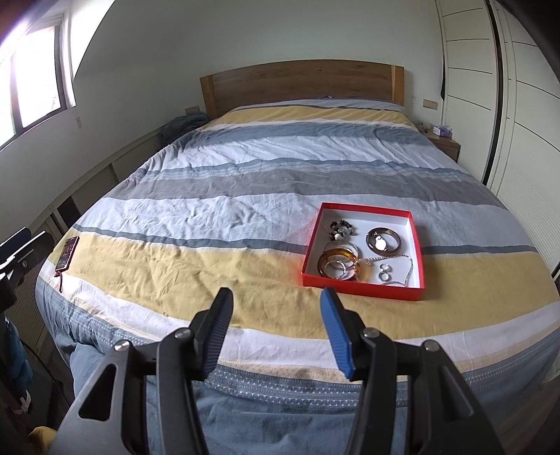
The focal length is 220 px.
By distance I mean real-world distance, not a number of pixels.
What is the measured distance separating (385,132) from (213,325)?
1.311 meters

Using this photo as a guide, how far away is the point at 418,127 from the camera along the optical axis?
1.491 meters

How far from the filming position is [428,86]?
1264 mm

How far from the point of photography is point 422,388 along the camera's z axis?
0.045 m

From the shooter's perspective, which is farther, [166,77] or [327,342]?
[166,77]

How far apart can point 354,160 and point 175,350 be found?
78.9 cm

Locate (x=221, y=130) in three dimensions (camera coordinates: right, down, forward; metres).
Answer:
(-0.385, -0.729, 1.334)

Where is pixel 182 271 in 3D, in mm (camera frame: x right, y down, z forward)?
(-187, 70, 392)

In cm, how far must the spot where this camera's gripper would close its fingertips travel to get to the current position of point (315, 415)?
20.0

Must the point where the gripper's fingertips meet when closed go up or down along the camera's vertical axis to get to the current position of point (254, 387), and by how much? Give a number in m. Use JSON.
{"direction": "down", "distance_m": 0.158}

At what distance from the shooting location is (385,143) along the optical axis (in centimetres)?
87.4

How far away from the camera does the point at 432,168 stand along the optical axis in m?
0.653

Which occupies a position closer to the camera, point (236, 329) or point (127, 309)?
point (236, 329)

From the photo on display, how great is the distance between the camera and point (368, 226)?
441 mm

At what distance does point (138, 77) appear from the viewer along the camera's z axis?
123.4 centimetres

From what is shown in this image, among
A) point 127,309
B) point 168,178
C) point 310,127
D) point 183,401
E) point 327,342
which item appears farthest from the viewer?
point 310,127

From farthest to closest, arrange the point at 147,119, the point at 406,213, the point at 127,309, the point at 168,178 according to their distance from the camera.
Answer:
the point at 147,119 → the point at 168,178 → the point at 406,213 → the point at 127,309

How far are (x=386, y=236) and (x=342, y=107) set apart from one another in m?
1.334

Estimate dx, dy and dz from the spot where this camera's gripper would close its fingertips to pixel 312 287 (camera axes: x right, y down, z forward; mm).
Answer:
(56, 48, 212)

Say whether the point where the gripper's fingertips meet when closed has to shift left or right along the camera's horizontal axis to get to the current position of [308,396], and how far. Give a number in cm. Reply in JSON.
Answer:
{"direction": "right", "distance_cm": 3.8}

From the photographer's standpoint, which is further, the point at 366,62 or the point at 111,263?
the point at 366,62

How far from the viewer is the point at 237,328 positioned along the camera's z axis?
0.296 metres

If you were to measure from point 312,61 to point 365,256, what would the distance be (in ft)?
5.918

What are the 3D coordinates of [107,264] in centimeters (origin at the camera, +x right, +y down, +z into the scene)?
(-44.1, 7.4, 42.9)

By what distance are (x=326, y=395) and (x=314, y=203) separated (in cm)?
42.1

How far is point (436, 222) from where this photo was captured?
1.353 feet

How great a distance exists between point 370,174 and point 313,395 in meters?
0.624
